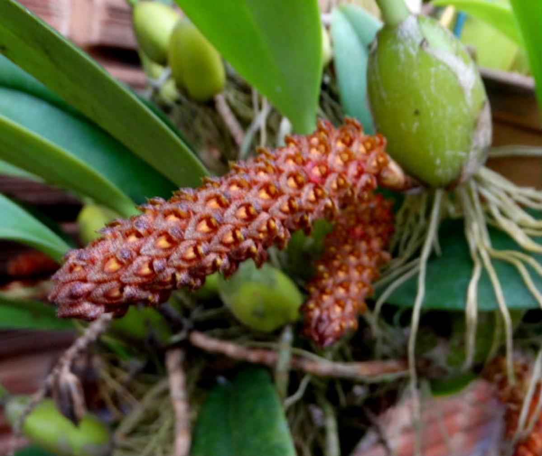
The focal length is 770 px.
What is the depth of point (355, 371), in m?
0.174
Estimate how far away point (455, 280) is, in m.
0.172
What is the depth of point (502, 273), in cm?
16.7
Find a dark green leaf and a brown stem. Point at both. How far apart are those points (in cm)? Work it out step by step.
Dark green leaf: at (354, 59), depth ≈ 19.9 cm
Brown stem: at (301, 361), depth ≈ 17.5 cm
Difference across the image ≈ 7.6 cm
Depth difference = 19.9 − 17.5 = 2.4 cm
Straight-line distance = √(difference across the image² + depth difference²) = √(7.6² + 2.4²) = 8.0 cm
